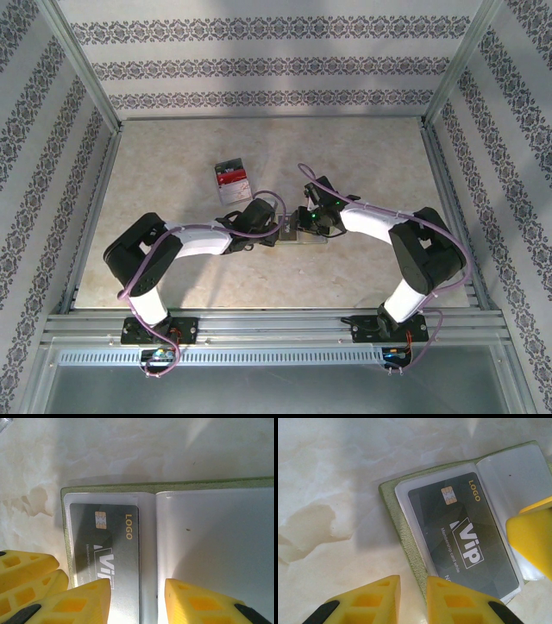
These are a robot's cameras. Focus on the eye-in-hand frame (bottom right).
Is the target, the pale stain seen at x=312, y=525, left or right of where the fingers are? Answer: left
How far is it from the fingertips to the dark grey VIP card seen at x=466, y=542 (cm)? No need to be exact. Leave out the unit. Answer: 4
